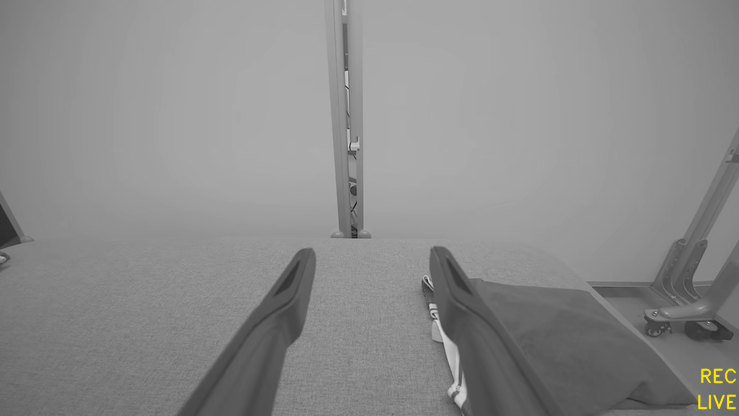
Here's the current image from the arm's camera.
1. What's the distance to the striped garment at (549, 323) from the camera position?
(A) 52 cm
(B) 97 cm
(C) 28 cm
C
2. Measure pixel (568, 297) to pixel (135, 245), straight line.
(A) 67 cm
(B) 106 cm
A
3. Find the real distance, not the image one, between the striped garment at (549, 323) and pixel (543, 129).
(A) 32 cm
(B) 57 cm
B
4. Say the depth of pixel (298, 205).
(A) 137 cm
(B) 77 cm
B
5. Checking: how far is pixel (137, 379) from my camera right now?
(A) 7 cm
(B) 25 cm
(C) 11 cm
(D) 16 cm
B
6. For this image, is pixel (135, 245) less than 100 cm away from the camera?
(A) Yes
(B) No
A
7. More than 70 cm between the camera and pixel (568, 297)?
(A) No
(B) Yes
A
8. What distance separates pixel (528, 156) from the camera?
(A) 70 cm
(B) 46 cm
A
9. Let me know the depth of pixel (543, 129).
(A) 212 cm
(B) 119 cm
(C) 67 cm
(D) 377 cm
C
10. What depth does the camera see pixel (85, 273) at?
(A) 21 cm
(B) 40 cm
B
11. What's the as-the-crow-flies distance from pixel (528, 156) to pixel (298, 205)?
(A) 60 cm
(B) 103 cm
A
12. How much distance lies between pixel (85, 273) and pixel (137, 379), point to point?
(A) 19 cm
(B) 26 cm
B
